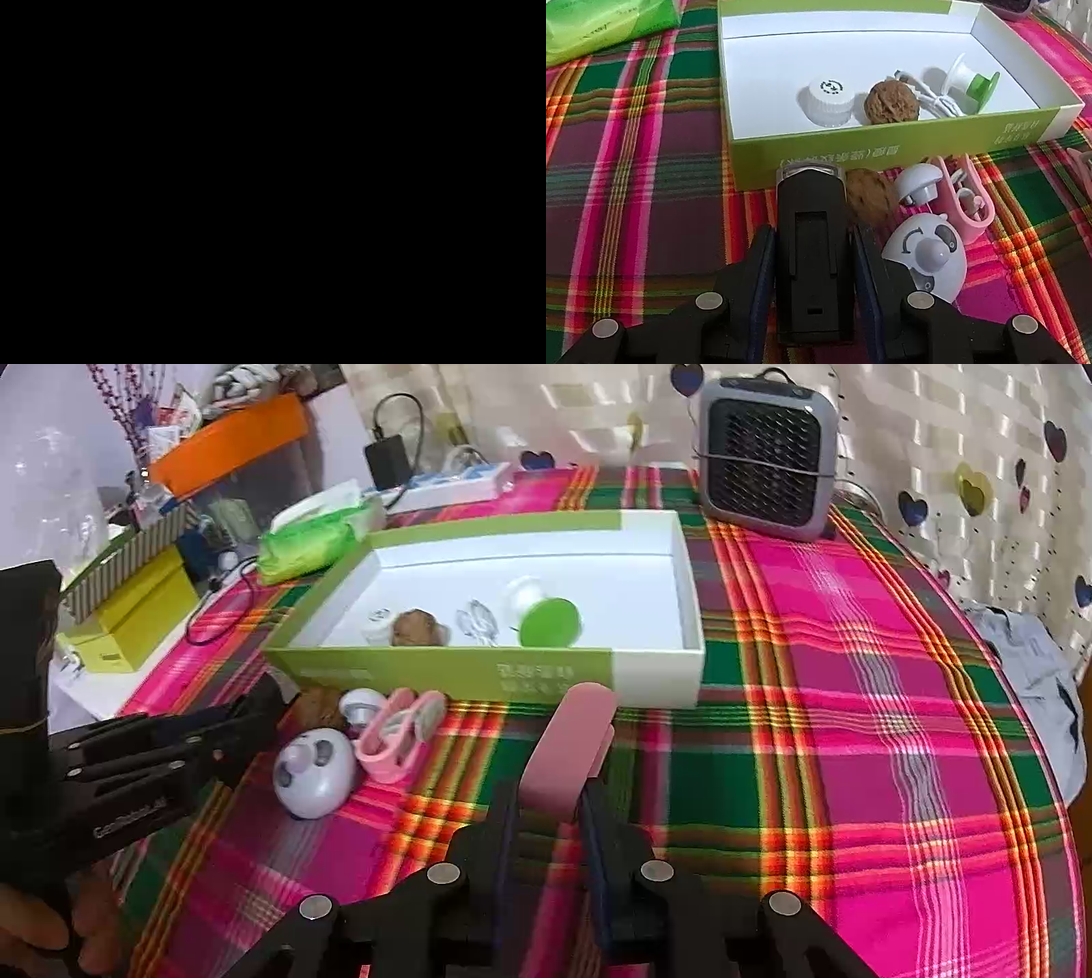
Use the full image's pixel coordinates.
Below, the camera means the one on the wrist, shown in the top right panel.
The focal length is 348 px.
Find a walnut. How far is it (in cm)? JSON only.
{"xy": [891, 107], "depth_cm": 18.2}
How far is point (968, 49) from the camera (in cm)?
28.6
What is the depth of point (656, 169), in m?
0.17
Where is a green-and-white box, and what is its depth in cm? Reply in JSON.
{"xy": [869, 152], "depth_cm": 16.4}
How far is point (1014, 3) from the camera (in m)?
0.35
